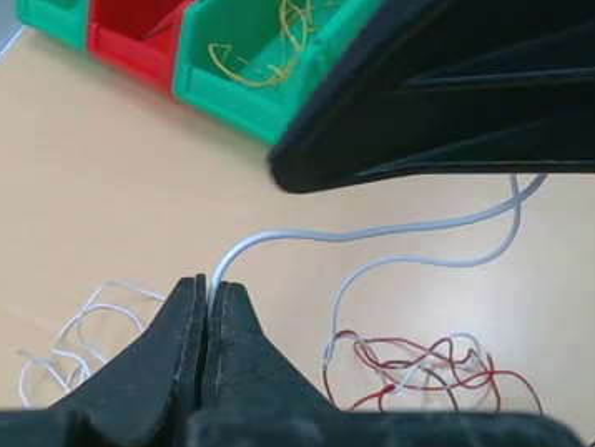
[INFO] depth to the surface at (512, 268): 398 millimeters.
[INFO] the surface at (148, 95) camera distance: 559 millimeters.
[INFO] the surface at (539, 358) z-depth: 364 millimeters.
